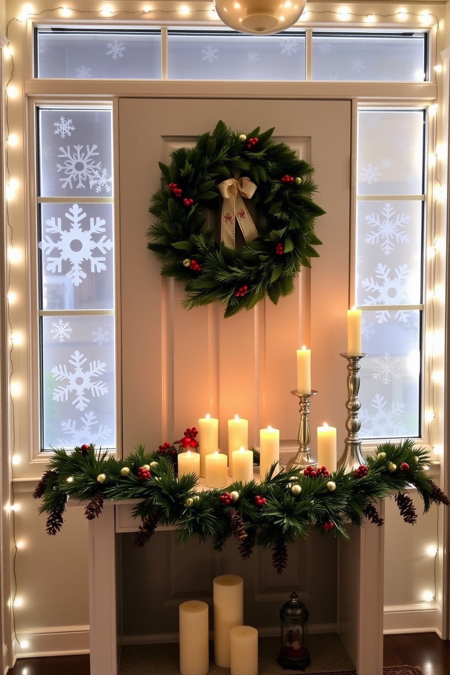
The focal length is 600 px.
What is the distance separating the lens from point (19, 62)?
2312mm

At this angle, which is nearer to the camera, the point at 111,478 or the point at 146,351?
the point at 111,478

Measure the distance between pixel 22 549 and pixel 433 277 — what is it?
201 centimetres

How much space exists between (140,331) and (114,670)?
119 centimetres

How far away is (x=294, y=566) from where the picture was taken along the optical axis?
248cm

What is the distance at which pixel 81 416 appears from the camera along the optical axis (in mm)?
2438

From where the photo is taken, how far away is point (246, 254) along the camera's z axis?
7.28ft

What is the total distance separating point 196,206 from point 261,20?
94 cm

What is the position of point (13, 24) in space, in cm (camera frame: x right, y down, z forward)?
(-81, -120, 231)

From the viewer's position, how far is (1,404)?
7.37 feet

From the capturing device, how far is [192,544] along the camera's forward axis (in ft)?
7.93

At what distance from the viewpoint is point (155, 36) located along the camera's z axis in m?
2.38

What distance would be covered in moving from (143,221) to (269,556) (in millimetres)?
1437

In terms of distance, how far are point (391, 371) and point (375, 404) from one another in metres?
0.16

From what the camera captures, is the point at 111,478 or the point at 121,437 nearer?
the point at 111,478

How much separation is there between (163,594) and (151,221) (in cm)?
148

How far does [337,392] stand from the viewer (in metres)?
2.43

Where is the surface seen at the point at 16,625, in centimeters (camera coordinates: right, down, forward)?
(-84, 116, 242)

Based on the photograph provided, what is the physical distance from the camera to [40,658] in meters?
2.39

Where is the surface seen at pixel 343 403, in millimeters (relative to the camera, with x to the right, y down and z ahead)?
(480, 265, 2434)

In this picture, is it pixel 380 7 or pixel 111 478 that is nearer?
pixel 111 478
